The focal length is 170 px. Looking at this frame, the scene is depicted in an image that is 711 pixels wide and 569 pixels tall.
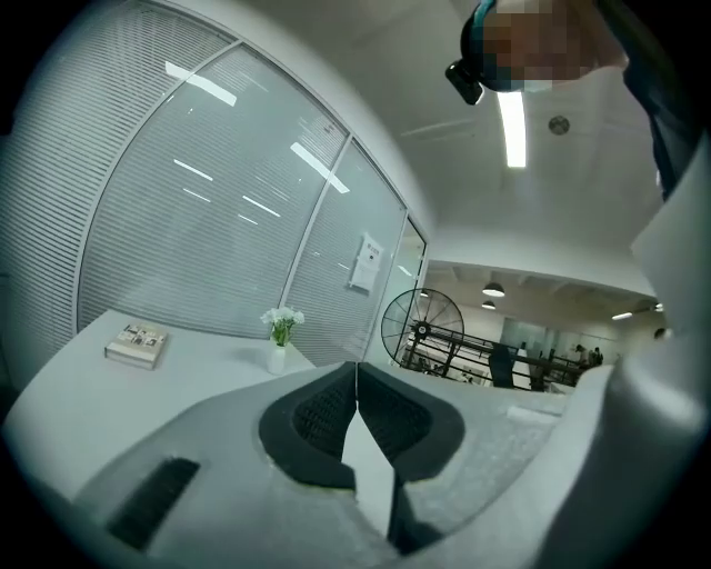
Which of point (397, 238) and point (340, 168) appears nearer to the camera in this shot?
point (340, 168)

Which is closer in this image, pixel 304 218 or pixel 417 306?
pixel 304 218

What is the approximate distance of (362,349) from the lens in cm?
173.4

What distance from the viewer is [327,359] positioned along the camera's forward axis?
1365 millimetres

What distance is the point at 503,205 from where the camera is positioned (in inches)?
83.02

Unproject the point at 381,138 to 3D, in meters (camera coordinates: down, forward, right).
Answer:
(-1.481, 1.401, 0.259)

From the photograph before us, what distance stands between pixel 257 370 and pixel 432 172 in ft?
10.854

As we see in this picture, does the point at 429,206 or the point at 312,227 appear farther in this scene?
the point at 429,206

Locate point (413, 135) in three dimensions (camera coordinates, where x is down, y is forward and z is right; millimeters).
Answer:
(-1879, 1666, 731)

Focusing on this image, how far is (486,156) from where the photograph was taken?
1685 mm

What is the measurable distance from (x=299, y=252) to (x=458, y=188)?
307.2 cm

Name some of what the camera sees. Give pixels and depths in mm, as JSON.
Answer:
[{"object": "ceiling", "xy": [467, 167], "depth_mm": 2030}]

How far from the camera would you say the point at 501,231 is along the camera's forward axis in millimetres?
2075

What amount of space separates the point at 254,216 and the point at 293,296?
53.6 centimetres

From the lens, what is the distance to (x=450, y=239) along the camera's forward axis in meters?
2.602

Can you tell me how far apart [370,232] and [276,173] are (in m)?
0.932

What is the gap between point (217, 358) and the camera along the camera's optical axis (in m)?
0.528

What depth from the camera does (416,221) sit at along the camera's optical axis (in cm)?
216.9
